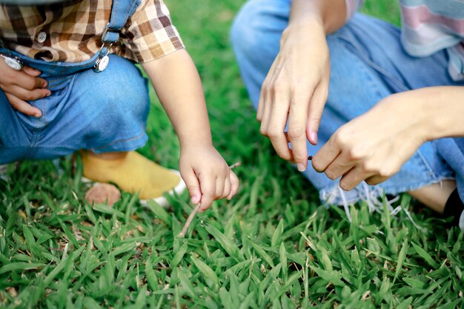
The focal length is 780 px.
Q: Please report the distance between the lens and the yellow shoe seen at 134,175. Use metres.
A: 1.010
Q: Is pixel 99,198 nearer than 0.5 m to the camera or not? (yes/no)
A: no
